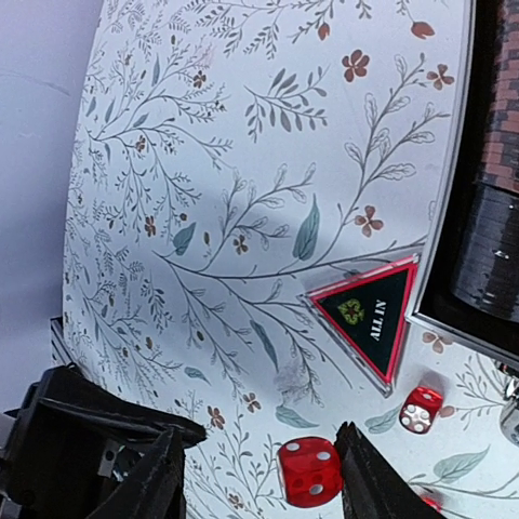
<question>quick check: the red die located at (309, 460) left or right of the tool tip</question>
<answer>right</answer>
